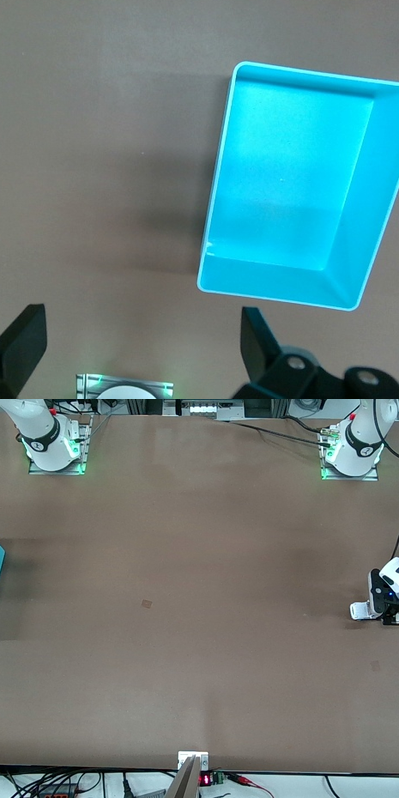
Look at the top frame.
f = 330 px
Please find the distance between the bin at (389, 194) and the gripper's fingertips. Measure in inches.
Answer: Right now, the bin at (389, 194) is 16.3 inches from the gripper tips.
